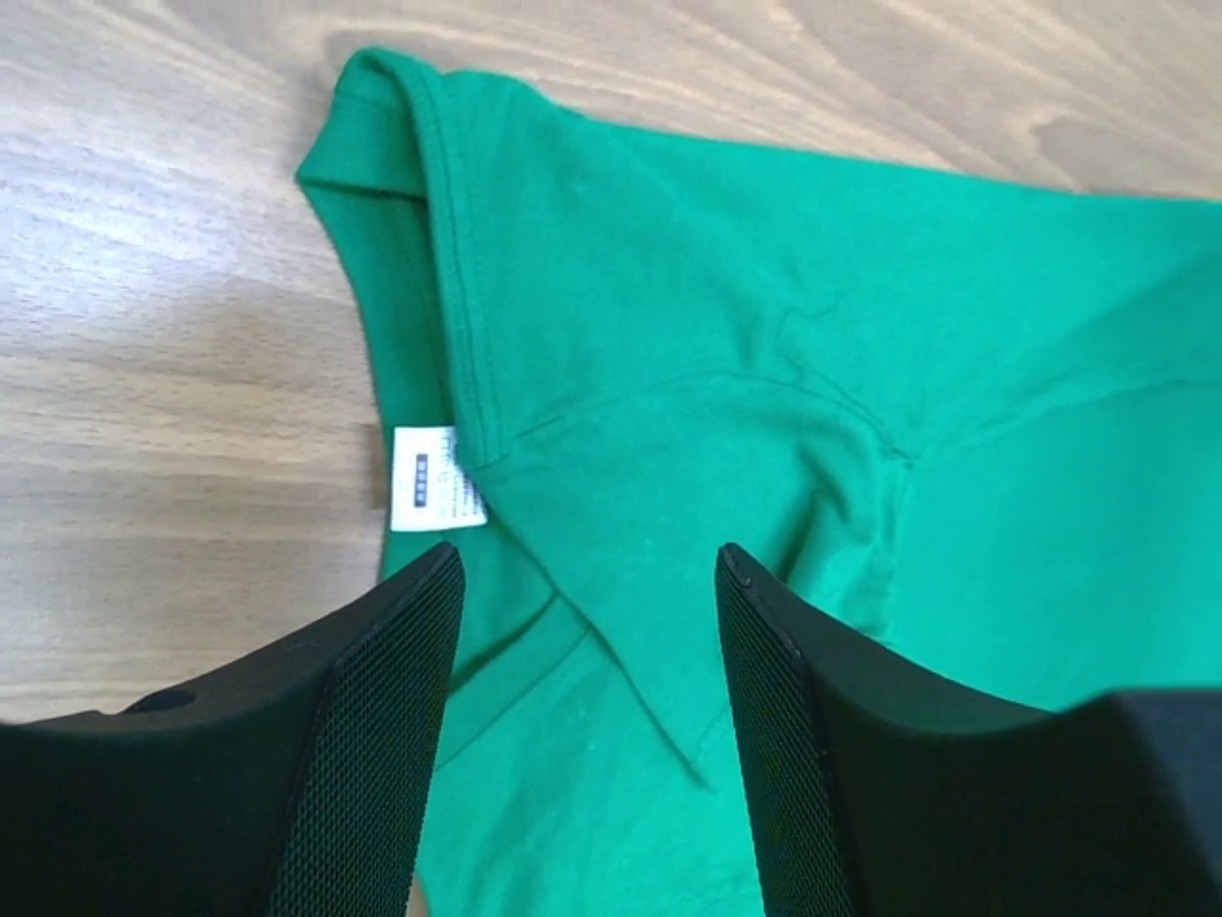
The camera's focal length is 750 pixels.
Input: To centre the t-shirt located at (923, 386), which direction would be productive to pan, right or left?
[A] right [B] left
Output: A
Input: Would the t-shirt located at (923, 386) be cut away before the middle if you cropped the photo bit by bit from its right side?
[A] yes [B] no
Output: A
